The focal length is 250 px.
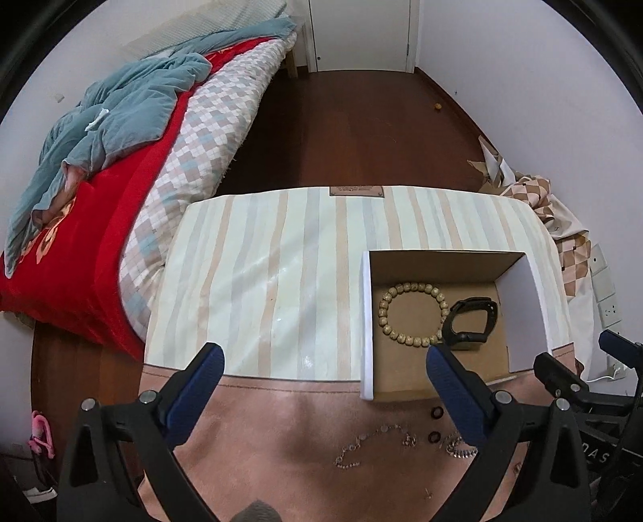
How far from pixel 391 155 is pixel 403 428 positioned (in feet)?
3.514

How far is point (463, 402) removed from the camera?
6.8 centimetres

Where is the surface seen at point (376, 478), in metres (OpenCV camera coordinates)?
(0.051, 0.198, 0.172)

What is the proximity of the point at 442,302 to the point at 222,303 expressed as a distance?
0.242 meters

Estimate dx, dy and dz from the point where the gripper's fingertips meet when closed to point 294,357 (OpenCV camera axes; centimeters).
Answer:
(-2.9, 4.9, 10.2)

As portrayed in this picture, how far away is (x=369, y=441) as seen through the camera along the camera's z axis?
0.629 ft

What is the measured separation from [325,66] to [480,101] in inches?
52.91

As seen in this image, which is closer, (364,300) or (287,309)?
(364,300)

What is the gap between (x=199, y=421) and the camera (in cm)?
20.2

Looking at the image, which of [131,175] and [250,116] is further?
[250,116]

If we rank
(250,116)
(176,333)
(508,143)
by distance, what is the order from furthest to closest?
(508,143) > (250,116) > (176,333)

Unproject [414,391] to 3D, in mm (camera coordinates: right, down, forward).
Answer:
(83, 109, 196)

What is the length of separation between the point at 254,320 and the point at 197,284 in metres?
0.093

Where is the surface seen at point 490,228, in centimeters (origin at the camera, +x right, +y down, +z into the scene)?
(23.2, -6.2, 28.2)

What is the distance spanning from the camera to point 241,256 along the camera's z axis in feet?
0.942

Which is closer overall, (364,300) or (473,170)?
(364,300)

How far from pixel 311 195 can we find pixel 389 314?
187 mm

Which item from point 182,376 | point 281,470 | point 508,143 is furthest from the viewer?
point 508,143

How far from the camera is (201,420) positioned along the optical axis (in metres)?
0.203

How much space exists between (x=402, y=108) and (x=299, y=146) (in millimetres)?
734

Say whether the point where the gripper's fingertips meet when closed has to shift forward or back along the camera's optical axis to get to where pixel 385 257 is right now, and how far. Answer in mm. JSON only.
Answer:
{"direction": "forward", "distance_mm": 77}

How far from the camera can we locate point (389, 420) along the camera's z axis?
19.9 centimetres

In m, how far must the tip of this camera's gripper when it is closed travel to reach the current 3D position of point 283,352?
0.121

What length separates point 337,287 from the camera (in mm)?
262

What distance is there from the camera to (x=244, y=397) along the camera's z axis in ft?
0.709

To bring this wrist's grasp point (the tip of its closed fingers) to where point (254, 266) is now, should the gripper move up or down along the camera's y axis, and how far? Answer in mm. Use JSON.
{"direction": "up", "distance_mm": 42}

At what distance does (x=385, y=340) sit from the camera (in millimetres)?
233
